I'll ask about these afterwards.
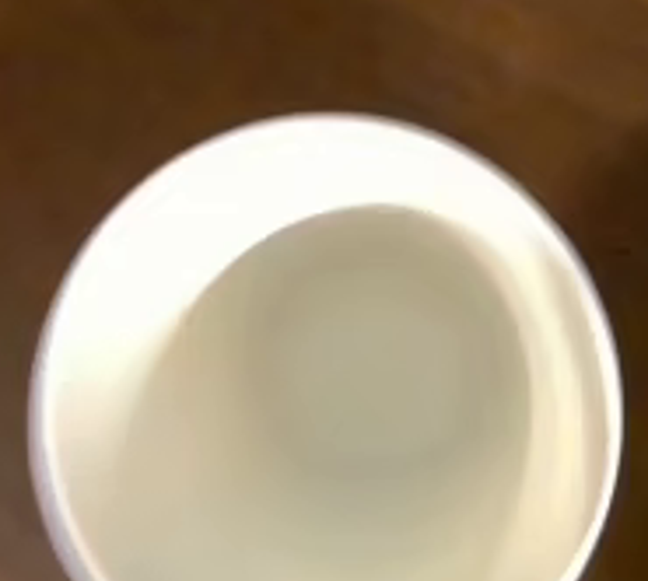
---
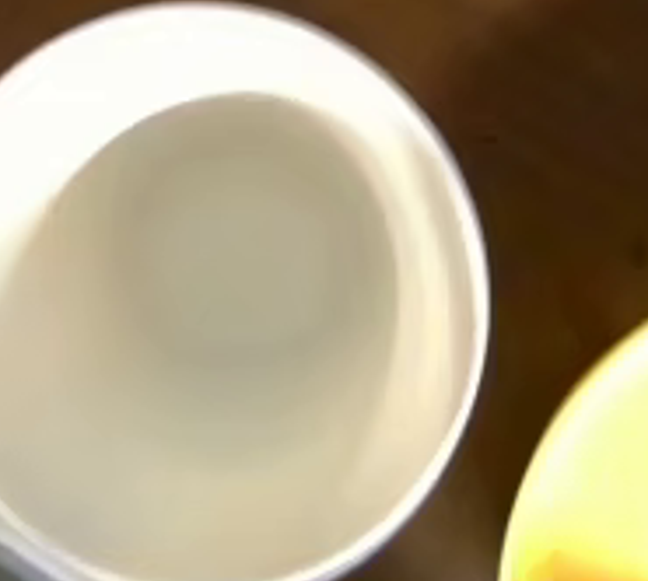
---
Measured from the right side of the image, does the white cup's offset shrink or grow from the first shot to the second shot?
grow
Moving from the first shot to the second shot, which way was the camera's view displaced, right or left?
right
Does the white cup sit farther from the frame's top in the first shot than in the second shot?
yes
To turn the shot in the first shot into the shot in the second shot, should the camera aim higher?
no
